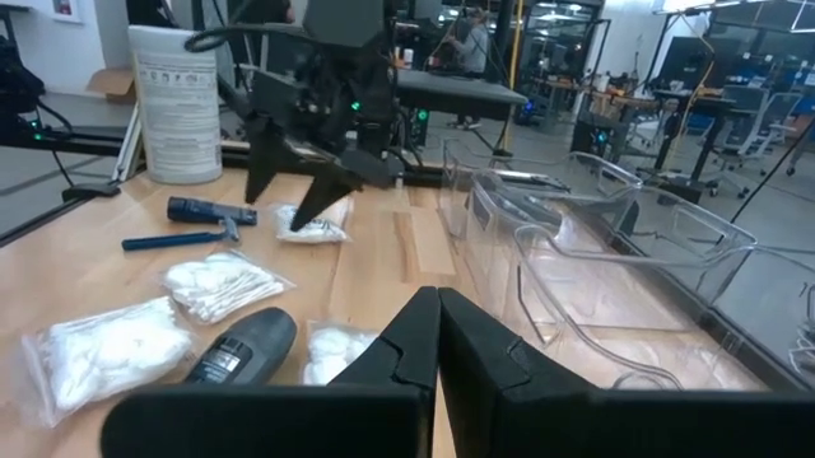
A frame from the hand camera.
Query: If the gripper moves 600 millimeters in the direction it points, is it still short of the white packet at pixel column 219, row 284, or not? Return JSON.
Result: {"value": false}
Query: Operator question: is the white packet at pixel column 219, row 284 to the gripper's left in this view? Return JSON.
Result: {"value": true}
